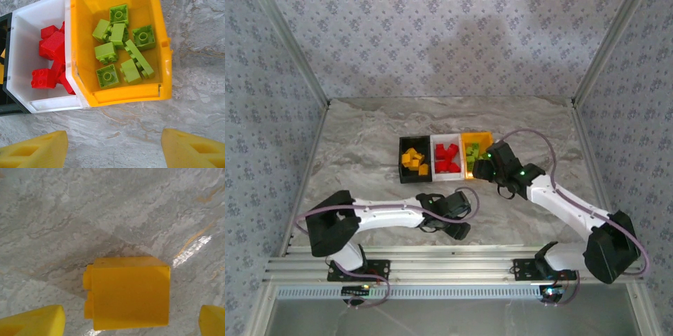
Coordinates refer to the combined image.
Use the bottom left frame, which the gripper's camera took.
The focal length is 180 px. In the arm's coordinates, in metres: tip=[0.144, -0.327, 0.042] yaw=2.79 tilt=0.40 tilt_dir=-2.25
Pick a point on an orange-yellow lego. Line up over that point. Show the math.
Orange-yellow lego: at (129, 291)
Where the gripper would land: (131, 315)
Gap right in the image ≈ -0.002 m
Gap up in the image ≈ 0.013 m
Image right, in the arm's axes = (cos(yaw), sin(yaw)) = (cos(2.79), sin(2.79)) = (-0.939, 0.344)
Image up, in the arm's axes = (-sin(yaw), cos(yaw)) = (-0.344, -0.939)
Move = gap right × image right + gap up × image up = -0.002 × (-0.939, 0.344) + 0.013 × (-0.344, -0.939) = (-0.003, -0.013) m
Target = tip + move = (0.144, -0.327) + (-0.003, -0.013) = (0.141, -0.340) m
Distance to move = √((-0.003)² + (-0.013)²) = 0.013 m
Lined up to begin with (within 0.02 m)? 0.013 < 0.02, so yes
